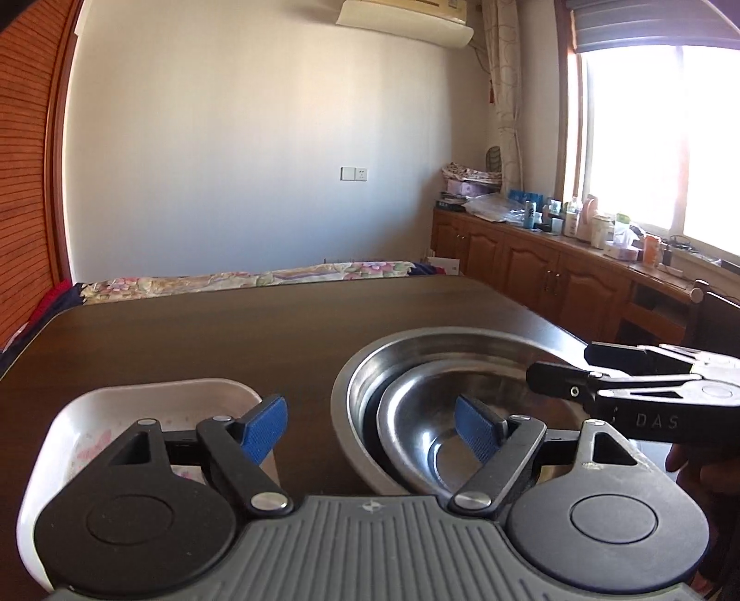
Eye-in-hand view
Looking through the camera, the surface at [507, 57] is about 1.6m away.
Relative to the camera, the surface at [540, 284] sits at a depth of 1.4m.
Looking through the camera, the surface at [308, 265] is about 2.2m away.
The distance from the camera to the surface at [493, 220] comes out to 1.7m.
Looking at the surface at [395, 503] and the surface at [506, 91], the one further back is the surface at [506, 91].
The depth of the surface at [455, 153] is 2.2m.
